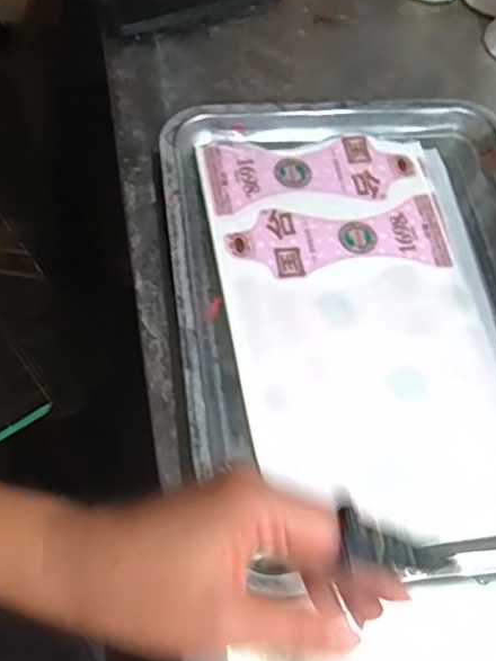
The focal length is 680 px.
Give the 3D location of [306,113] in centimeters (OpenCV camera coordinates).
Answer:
(4.2, -15.9, 52.4)

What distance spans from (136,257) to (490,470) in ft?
0.84

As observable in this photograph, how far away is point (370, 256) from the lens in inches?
18.69

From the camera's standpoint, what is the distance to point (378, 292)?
1.516ft

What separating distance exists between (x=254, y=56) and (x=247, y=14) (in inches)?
1.80

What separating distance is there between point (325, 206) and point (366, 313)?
0.09 m

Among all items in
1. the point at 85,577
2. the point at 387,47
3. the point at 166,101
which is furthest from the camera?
the point at 387,47

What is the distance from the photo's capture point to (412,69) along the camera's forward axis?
1.962 ft

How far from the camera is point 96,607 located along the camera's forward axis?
0.761 feet

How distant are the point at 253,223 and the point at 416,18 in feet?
0.96

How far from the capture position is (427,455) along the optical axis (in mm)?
406

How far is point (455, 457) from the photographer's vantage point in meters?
0.41

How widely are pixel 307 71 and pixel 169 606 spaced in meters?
0.48

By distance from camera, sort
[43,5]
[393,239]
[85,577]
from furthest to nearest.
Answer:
[43,5], [393,239], [85,577]

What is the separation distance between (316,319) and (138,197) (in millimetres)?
148

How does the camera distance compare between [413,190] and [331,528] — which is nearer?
[331,528]

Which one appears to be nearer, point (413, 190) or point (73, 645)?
point (73, 645)

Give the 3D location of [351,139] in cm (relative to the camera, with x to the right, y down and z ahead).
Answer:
(7.5, -13.9, 52.3)

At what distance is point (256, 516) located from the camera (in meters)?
0.24

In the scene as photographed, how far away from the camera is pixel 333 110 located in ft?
1.74

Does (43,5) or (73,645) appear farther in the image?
(43,5)

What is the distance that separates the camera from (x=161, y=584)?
0.23 meters

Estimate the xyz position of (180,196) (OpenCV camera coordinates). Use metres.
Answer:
(-0.045, -0.088, 0.461)
